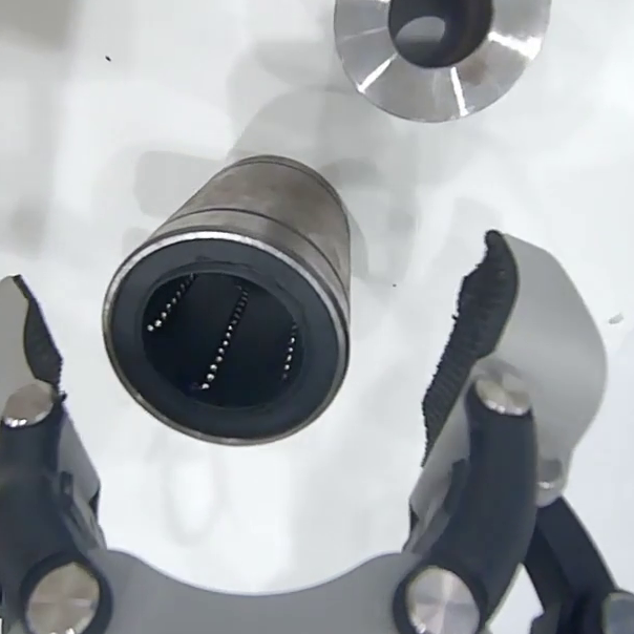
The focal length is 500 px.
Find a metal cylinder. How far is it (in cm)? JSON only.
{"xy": [214, 375], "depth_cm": 11.4}
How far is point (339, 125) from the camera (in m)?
0.146
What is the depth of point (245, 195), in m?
0.113
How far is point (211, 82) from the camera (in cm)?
14.7
